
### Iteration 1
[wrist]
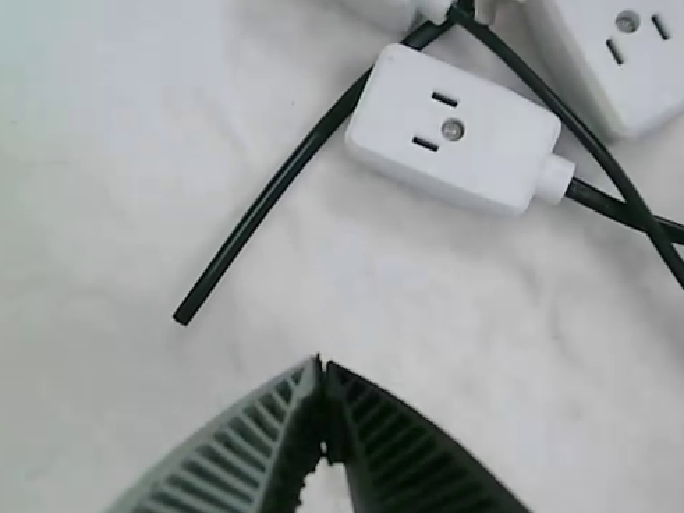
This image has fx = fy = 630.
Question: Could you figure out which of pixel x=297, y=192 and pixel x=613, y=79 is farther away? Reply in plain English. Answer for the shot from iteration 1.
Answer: Given pixel x=297, y=192 and pixel x=613, y=79, the farther one from the lens is pixel x=297, y=192.


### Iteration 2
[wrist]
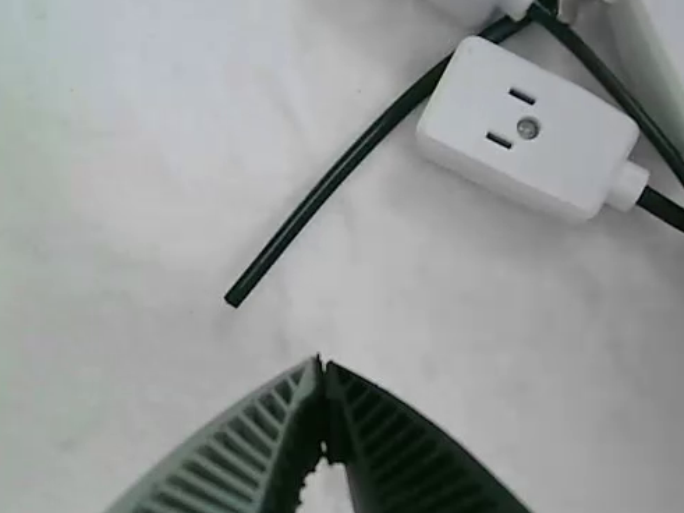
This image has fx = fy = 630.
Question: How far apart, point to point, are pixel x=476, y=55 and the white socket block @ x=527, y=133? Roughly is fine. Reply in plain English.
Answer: In the real scene, pixel x=476, y=55 and the white socket block @ x=527, y=133 are separated by 2 cm, point to point.

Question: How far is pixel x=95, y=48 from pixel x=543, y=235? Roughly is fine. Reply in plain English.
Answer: The distance of pixel x=95, y=48 from pixel x=543, y=235 is about 13 cm.


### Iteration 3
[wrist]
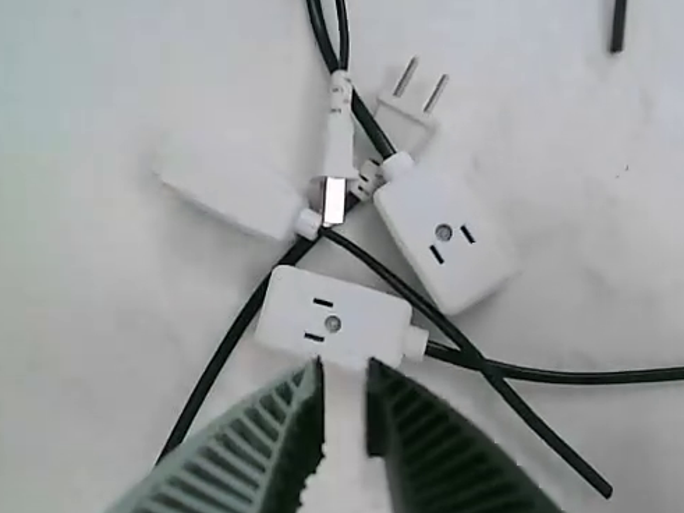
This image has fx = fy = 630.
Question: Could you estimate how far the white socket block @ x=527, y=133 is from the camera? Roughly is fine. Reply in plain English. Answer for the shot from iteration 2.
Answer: The camera is separated from the white socket block @ x=527, y=133 by 15 cm.


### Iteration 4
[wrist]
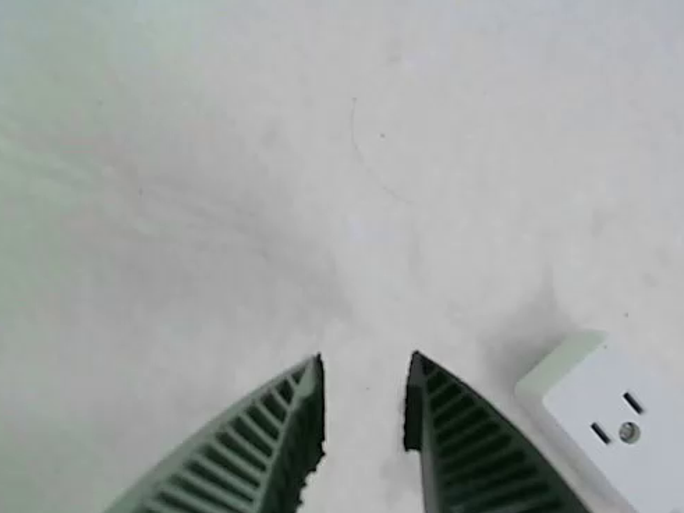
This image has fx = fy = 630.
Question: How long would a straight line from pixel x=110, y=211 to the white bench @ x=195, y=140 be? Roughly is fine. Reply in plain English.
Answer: A straight line from pixel x=110, y=211 to the white bench @ x=195, y=140 would be 3 cm long.

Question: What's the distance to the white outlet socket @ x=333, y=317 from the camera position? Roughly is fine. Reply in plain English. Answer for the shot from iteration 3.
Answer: The white outlet socket @ x=333, y=317 has a depth from the camera of 20 cm.

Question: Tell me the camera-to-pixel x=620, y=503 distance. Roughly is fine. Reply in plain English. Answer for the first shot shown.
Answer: The range from the camera to pixel x=620, y=503 is 16 cm.


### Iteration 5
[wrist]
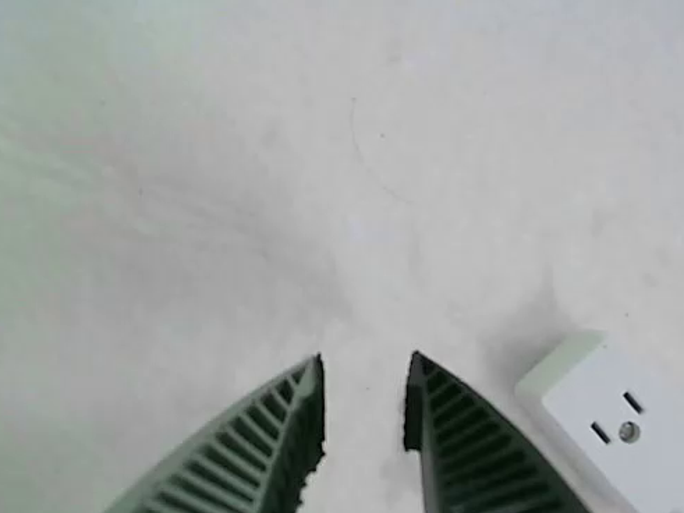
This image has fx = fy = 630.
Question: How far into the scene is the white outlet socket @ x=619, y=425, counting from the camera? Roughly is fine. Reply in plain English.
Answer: The camera sees the white outlet socket @ x=619, y=425 at a depth of 15 cm.

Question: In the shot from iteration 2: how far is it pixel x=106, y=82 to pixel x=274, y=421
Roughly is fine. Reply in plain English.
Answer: Straight-line distance, pixel x=106, y=82 to pixel x=274, y=421: 11 cm.

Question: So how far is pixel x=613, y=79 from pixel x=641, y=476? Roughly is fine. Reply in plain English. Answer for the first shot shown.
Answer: Pixel x=613, y=79 and pixel x=641, y=476 are 10 cm apart.


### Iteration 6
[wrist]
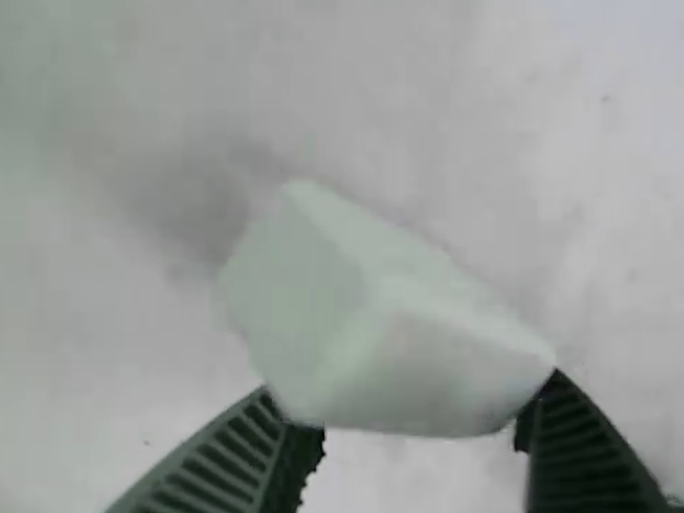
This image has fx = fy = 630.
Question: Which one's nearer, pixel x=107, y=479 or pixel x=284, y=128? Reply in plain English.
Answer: When pixel x=107, y=479 and pixel x=284, y=128 are compared by distance to the camera, the closer is pixel x=284, y=128.

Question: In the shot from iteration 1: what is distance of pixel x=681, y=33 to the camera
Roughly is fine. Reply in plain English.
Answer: The camera sees pixel x=681, y=33 at a depth of 14 cm.

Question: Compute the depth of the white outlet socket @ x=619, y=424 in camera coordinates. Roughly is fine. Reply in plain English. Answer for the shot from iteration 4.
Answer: The white outlet socket @ x=619, y=424 is at a depth of 15 cm.

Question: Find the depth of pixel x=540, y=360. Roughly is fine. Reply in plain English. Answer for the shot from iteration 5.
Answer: Looking through the camera, pixel x=540, y=360 is about 17 cm away.

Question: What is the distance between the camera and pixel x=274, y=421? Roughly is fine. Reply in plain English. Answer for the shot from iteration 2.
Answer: Looking through the camera, pixel x=274, y=421 is about 11 cm away.

